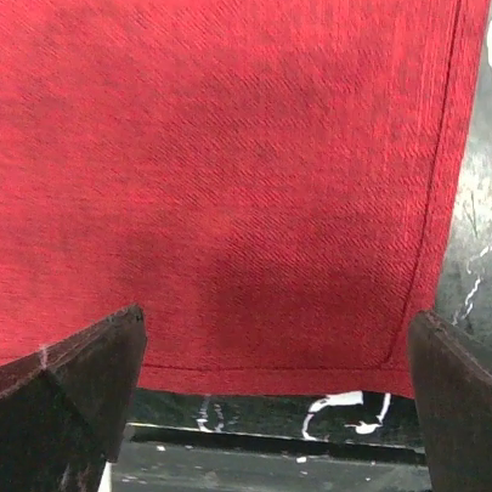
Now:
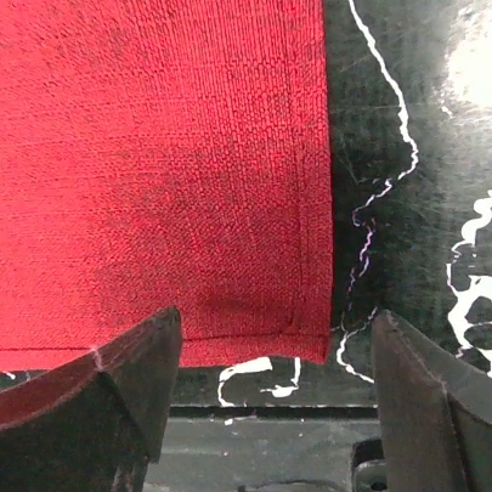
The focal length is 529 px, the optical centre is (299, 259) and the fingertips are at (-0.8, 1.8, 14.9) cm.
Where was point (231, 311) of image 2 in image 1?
[326, 342]
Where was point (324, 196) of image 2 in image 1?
[444, 244]
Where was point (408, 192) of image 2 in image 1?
out of view
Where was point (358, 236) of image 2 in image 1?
[468, 282]
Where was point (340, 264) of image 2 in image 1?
[447, 306]
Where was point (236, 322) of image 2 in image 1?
[331, 353]
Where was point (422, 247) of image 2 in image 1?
out of view
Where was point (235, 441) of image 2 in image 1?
[301, 482]
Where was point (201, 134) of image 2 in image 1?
[356, 181]
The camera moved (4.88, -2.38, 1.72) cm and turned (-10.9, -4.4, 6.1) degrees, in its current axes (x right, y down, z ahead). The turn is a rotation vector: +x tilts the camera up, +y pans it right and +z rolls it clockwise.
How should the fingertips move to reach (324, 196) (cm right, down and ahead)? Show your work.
Same point in image 1: (444, 244)
Lens distortion: small
Without the rotation = (444, 244) rotated by (10.9, 4.4, -6.1) degrees = (485, 121)
Shift in x = 485 - 324 = 161 px
Pixels from centre = 485 - 299 = 186 px
Depth = (focal length * move right - pixels from centre * move ahead) / shift = (529 * 4.88 - 186 * 1.72) / 161 = (2581.52 - 319.92) / 161 = 2261.6 / 161 = 14.0 cm
Right of the camera = (x - centre x) * depth / focal length = (324 - 299) * 14.0 / 529 = 0.7 cm
Down from the camera = (y - centre y) * depth / focal length = (196 - 259) * 14.0 / 529 = -1.7 cm
Offset = (right, down, depth) - fingertips = (0.7, -1.7, 14.0) - (-0.8, 1.8, 14.9) = (1.5, -3.5, -0.9) cm
Is that point where the fingertips would close? no
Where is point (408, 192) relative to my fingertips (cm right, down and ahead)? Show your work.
Same point in image 1: out of view, so can't triangulate
Depth: about 13.6 cm
Right of the camera = (x - centre x) * depth / focal length = (408 - 299) * 13.6 / 529 = 2.8 cm
Down from the camera = (y - centre y) * depth / focal length = (192 - 259) * 13.6 / 529 = -1.7 cm
Offset = (right, down, depth) - fingertips = (2.8, -1.7, 13.6) - (-0.8, 1.8, 14.9) = (3.6, -3.5, -1.3) cm
Is that point where the fingertips would close? no
